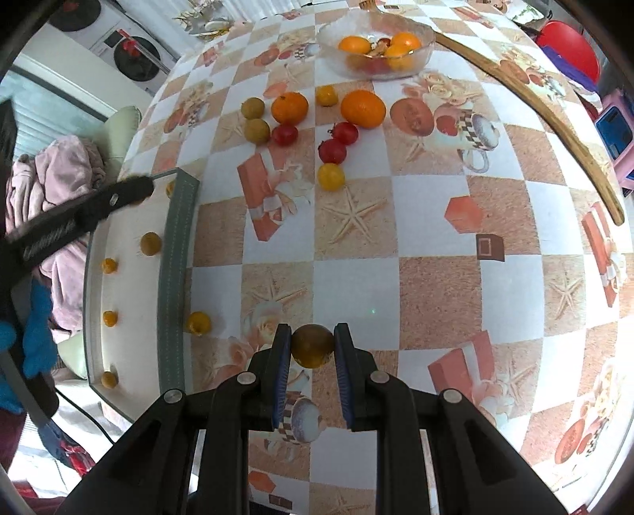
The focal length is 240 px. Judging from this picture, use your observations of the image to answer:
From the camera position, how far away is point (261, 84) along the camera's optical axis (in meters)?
0.24

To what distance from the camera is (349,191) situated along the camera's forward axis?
0.613ft

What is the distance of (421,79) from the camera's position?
0.18m

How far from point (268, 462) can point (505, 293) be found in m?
0.25

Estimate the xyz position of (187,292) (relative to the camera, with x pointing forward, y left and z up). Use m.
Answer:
(0.224, 0.125, -0.022)

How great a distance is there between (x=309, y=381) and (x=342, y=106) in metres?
0.23

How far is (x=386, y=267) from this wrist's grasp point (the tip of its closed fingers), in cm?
7.7

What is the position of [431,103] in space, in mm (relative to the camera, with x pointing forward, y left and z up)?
(174, -117, 161)

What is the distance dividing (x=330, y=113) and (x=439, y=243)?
16.1 cm

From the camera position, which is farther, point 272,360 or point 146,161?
point 146,161

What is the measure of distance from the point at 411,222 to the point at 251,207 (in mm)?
139

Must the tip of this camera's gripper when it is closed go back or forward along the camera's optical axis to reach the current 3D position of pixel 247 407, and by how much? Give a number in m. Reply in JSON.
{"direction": "back", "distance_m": 0.063}

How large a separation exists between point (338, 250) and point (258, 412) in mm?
137

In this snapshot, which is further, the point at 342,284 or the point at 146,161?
the point at 146,161

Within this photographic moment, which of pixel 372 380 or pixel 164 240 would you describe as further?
pixel 164 240

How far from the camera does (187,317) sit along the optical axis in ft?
0.72

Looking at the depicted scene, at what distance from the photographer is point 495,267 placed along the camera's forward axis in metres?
0.14

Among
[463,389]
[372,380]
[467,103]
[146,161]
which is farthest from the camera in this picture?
[146,161]

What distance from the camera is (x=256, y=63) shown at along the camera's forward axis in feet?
0.84

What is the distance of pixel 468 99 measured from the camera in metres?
0.16

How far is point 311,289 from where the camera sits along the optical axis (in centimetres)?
18.5

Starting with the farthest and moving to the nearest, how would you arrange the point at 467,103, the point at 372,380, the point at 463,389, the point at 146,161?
the point at 146,161
the point at 467,103
the point at 463,389
the point at 372,380

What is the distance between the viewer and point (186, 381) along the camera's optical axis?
21.1 cm

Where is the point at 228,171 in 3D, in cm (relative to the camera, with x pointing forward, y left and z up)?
(23.0, 8.6, 10.3)

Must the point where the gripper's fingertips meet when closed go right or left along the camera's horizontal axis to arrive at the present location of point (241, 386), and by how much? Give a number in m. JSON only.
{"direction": "left", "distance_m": 0.024}

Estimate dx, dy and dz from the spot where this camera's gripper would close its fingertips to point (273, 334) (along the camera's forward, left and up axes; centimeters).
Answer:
(6.0, 3.1, -1.5)

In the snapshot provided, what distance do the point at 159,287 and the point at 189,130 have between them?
0.23 metres
